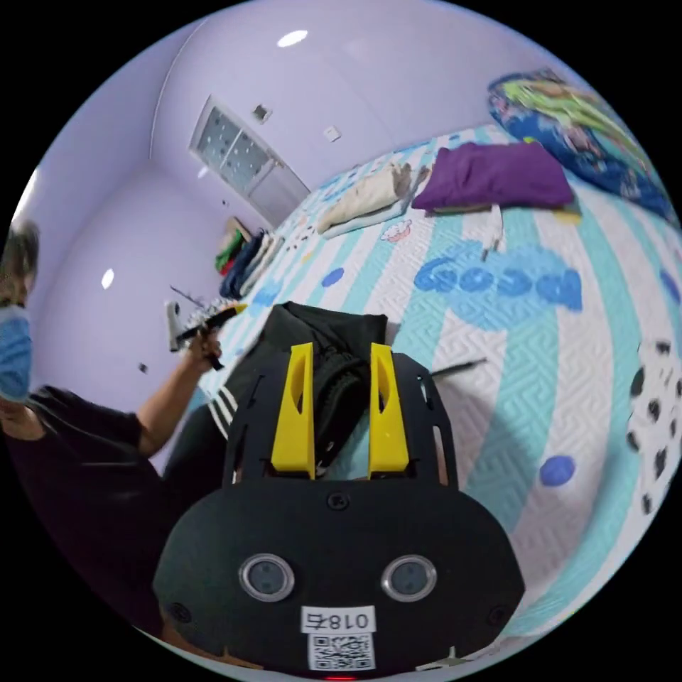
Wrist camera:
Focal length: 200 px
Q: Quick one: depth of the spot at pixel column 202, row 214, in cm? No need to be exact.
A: 184 cm, roughly.
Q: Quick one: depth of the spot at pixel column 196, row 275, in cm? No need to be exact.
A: 197 cm, roughly.
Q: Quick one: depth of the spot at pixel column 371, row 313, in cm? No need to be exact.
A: 27 cm, roughly.
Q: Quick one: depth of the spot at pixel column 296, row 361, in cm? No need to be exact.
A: 10 cm, roughly.
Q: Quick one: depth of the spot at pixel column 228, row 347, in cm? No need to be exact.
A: 58 cm, roughly.
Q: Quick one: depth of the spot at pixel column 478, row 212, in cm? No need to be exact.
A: 24 cm, roughly.
